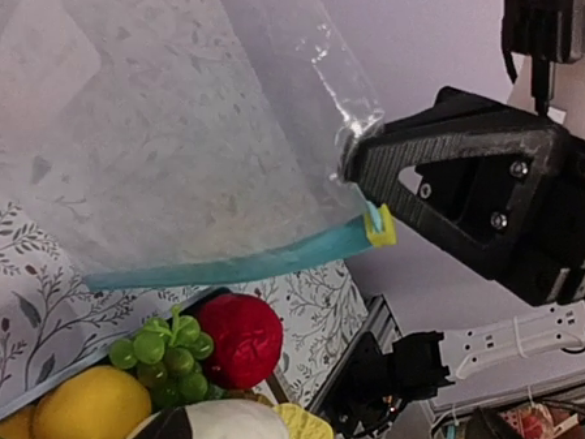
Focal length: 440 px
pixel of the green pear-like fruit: not in the image
viewer distance to pixel 571,175: 15 centimeters
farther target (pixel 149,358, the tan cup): not in frame
range pixel 37,364 to pixel 156,306: 13 centimeters
